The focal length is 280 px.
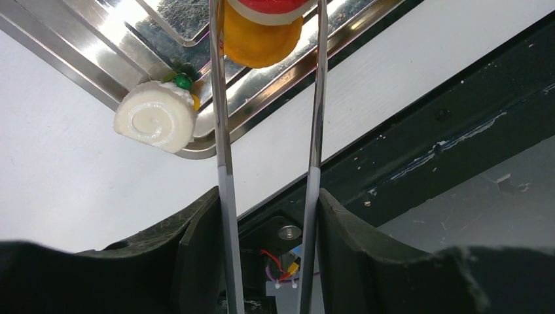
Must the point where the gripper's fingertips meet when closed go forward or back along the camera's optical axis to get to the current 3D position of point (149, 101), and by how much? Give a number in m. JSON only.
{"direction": "forward", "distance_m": 0.067}

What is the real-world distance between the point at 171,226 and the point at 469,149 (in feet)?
1.08

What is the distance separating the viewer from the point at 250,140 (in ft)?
0.95

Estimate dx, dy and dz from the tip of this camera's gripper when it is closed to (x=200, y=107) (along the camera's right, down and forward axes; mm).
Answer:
(-69, -65, 110)

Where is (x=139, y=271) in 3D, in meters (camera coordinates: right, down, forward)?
(-0.028, 0.022, 0.055)

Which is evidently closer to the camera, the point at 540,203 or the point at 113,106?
the point at 113,106

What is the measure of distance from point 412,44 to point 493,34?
0.07 meters

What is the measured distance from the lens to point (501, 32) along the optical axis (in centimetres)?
23.6

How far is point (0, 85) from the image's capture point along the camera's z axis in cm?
23.9

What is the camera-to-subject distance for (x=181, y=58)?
232 mm

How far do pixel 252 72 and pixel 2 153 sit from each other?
266 millimetres

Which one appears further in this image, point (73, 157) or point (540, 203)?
point (540, 203)

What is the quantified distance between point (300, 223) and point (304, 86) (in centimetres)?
19.6

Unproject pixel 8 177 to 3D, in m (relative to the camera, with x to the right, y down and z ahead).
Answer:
(-0.293, 0.019, 0.302)

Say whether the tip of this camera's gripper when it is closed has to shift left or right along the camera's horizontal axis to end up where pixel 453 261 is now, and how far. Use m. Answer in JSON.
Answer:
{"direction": "right", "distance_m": 0.025}

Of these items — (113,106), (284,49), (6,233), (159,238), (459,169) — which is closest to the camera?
(159,238)

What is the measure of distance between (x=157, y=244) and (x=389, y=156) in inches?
11.24

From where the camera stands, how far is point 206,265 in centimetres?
10.1

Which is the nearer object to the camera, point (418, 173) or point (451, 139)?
point (451, 139)

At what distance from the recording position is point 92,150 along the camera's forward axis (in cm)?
28.5

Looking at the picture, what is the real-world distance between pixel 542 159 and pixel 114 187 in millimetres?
494

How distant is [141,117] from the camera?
0.22m

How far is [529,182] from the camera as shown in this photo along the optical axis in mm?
350

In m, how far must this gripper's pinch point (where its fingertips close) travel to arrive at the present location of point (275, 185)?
0.18

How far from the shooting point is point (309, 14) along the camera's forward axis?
217 millimetres

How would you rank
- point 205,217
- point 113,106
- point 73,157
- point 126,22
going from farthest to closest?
point 73,157
point 113,106
point 126,22
point 205,217

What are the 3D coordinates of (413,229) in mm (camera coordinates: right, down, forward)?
(186, 97, 397)
